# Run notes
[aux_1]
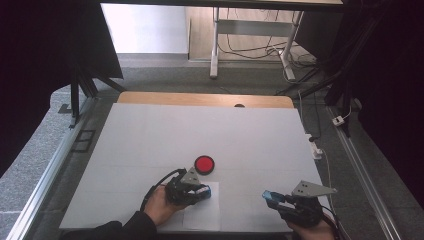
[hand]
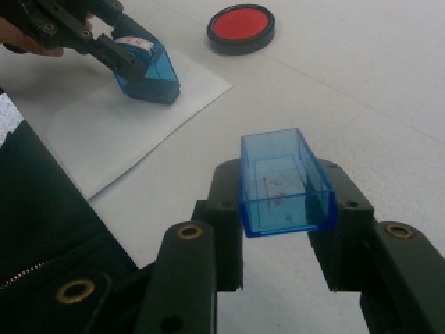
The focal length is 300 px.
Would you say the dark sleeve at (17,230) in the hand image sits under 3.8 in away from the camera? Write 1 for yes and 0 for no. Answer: 0
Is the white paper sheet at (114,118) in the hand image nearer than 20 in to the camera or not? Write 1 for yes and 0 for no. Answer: 1
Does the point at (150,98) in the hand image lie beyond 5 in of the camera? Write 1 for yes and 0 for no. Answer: 1
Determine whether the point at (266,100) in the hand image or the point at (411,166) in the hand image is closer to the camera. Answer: The point at (411,166) in the hand image.
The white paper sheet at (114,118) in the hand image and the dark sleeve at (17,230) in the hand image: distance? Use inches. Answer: That's roughly 4.4 in.
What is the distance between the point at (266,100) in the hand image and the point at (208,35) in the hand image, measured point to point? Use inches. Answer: Just about 4.1 in.
